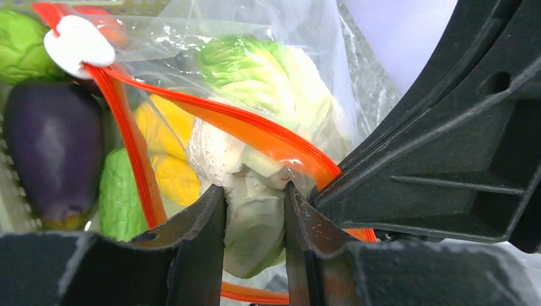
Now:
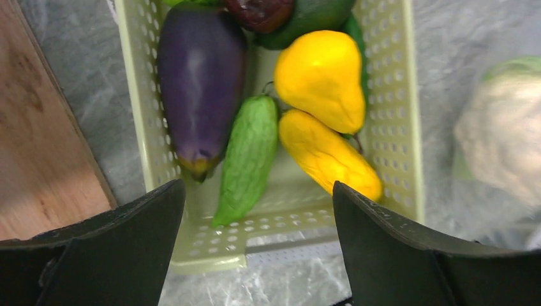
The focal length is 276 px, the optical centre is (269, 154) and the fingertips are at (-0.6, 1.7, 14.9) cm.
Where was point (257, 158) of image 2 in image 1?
[128, 199]
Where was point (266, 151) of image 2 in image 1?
[136, 191]
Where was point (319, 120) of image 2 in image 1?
[176, 157]
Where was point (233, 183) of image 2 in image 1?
[113, 229]
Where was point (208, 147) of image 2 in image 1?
[79, 201]
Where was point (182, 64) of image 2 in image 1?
[38, 131]
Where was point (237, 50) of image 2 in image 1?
[92, 113]
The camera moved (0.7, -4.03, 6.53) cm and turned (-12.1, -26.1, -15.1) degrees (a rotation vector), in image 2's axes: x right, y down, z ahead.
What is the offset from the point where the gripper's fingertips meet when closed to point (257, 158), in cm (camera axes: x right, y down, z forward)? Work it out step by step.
Same point in image 1: (128, 199)
Lens distortion: small
Corrected for the turn = (128, 199) rotated by (12.1, 26.1, 15.1) degrees = (265, 120)
Shift in y = 120 - 158 = -38 px
Pixels from centre = 120 - 154 = -34 px
Depth = (focal length * move down - pixels from centre * move ahead) / shift = (276 * (-4.03) - (-34) * 6.53) / (-38) = (-1112.28 - (-222.02)) / (-38) = -890.26 / (-38) = 23.4 cm
Right of the camera = (x - centre x) * depth / focal length = (257 - 269) * 23.4 / 276 = -1.0 cm
Down from the camera = (y - centre y) * depth / focal length = (158 - 154) * 23.4 / 276 = 0.3 cm
Offset = (right, down, depth) - fingertips = (-1.0, 0.3, 23.4) - (-0.6, 1.7, 14.9) = (-0.4, -1.4, 8.5) cm
Between the fingers? no
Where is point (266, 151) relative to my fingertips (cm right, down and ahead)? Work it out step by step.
Same point in image 1: (136, 191)
Lens distortion: small
Corrected for the turn = (136, 191) rotated by (12.1, 26.1, 15.1) degrees = (273, 115)
Shift in y = 115 - 151 = -36 px
Pixels from centre = 115 - 154 = -39 px
Depth = (focal length * move down - pixels from centre * move ahead) / shift = (276 * (-4.03) - (-39) * 6.53) / (-36) = (-1112.28 - (-254.67)) / (-36) = -857.61 / (-36) = 23.8 cm
Right of the camera = (x - centre x) * depth / focal length = (266 - 269) * 23.8 / 276 = -0.3 cm
Down from the camera = (y - centre y) * depth / focal length = (151 - 154) * 23.8 / 276 = -0.3 cm
Offset = (right, down, depth) - fingertips = (-0.3, -0.3, 23.8) - (-0.6, 1.7, 14.9) = (0.3, -2.0, 8.9) cm
Between the fingers? no
